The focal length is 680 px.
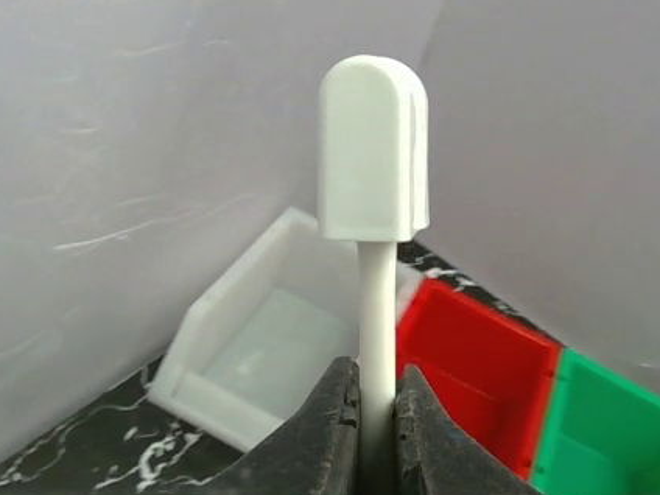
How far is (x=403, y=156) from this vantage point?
99 mm

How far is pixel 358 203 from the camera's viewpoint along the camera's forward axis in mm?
101

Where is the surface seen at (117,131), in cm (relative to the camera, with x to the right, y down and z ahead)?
(-10.6, -5.8, 35.6)

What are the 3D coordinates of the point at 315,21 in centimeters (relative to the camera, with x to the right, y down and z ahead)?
(-0.8, -14.3, 44.1)

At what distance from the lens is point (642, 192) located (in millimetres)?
544

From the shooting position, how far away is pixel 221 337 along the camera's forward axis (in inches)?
19.76

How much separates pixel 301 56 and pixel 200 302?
17.3 cm

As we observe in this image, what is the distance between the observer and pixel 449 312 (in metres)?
0.52

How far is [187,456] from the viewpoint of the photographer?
0.45m

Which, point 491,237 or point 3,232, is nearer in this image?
point 3,232

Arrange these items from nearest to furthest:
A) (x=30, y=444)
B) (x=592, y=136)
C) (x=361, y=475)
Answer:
(x=361, y=475) → (x=30, y=444) → (x=592, y=136)

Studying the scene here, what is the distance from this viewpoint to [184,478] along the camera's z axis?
0.43 meters

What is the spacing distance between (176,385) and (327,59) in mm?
242

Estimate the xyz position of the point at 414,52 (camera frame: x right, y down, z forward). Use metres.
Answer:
(0.074, -0.167, 0.588)

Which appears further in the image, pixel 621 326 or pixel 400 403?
pixel 621 326

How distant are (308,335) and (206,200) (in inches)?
6.00

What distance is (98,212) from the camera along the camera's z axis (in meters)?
0.38

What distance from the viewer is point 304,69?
0.46 metres

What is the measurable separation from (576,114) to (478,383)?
0.782 feet

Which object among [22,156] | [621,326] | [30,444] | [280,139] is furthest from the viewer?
[621,326]

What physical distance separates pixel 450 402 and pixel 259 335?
0.16 m

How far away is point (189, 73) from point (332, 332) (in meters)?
0.26

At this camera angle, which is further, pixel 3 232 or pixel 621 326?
pixel 621 326
